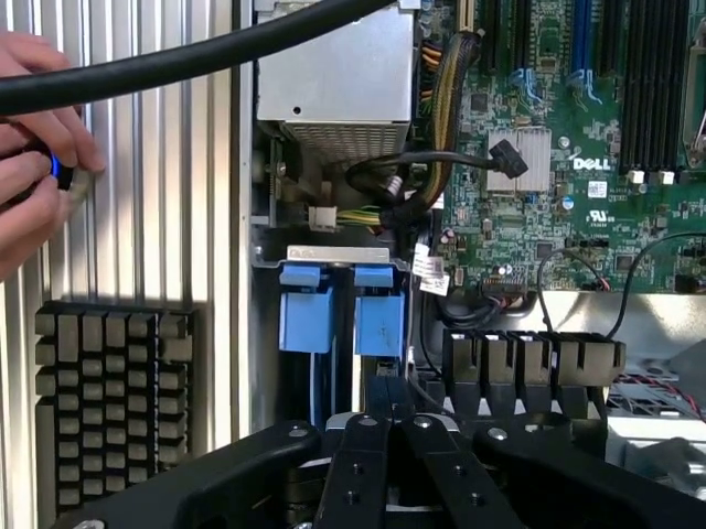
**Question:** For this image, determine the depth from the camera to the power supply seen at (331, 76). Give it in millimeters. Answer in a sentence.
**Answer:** The camera is separated from the power supply seen at (331, 76) by 173 millimeters.

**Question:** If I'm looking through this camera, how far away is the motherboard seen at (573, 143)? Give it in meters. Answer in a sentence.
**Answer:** The depth of the motherboard seen at (573, 143) is 0.313 meters.

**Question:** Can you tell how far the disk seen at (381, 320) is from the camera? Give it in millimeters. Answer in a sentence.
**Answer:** The disk seen at (381, 320) appears at a camera distance of 190 millimeters.

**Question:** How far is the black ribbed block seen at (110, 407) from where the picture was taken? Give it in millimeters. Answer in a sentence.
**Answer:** The distance from the camera to the black ribbed block seen at (110, 407) is 332 millimeters.

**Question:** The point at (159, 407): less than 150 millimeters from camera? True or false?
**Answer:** False.

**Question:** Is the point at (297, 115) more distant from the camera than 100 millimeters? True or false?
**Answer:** True.

